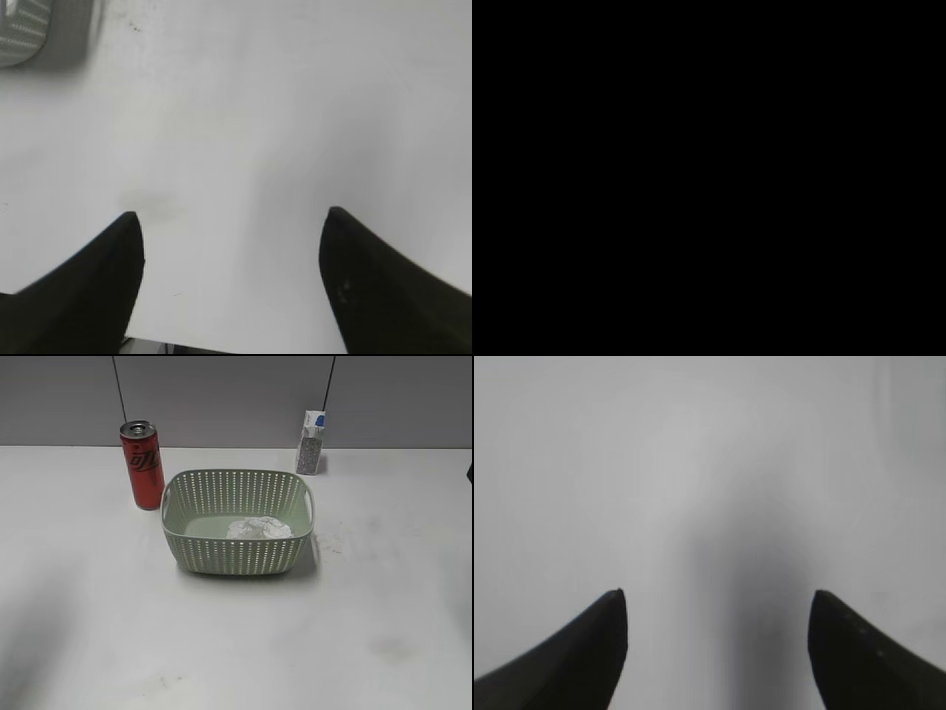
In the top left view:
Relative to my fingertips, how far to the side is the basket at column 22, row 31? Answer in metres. 0.151 to the left
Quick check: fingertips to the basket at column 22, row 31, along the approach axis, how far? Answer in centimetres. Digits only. 18.8
